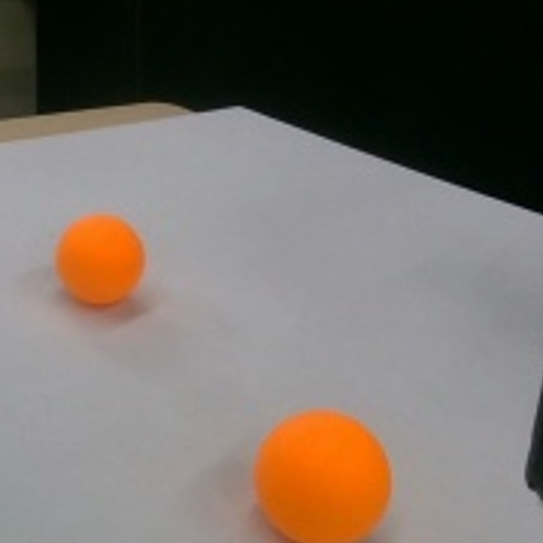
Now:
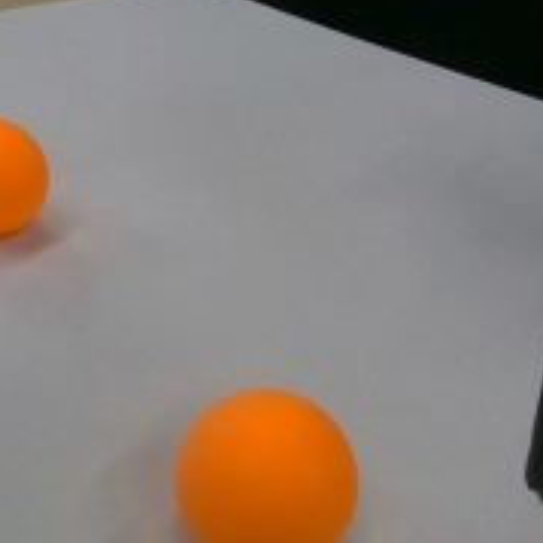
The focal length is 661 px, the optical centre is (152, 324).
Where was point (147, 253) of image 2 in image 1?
[218, 324]
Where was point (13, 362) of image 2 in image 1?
[120, 398]
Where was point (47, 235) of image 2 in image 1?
[143, 305]
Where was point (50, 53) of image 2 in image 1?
[130, 166]
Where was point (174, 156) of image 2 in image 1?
[236, 251]
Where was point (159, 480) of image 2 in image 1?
[236, 487]
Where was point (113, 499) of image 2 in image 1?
[202, 497]
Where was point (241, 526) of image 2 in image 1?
[305, 504]
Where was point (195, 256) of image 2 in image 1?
[257, 328]
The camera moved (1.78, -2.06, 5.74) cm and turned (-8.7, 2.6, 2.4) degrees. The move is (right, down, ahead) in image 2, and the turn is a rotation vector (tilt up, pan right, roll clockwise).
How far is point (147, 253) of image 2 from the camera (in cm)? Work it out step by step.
Match in image 1: (218, 324)
Lens distortion: small
Without the rotation = (218, 324) rotated by (8.7, -2.6, -2.4) degrees = (186, 221)
Shift in x = 186 - 147 = 39 px
Pixels from centre = 186 - 152 = 34 px
Depth = (focal length * move right - pixels from centre * move ahead) / shift = (661 * 1.78 - 34 * 5.74) / 39 = (1176.58 - 195.16) / 39 = 981.42 / 39 = 25.2 cm
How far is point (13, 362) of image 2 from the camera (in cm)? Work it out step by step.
Match in image 1: (120, 398)
Lens distortion: small
Without the rotation = (120, 398) rotated by (8.7, -2.6, -2.4) degrees = (91, 299)
Shift in x = 91 - 13 = 78 px
Pixels from centre = 91 - 152 = -61 px
Depth = (focal length * move right - pixels from centre * move ahead) / shift = (661 * 1.78 - (-61) * 5.74) / 78 = (1176.58 - (-350.14)) / 78 = 1526.72 / 78 = 19.6 cm
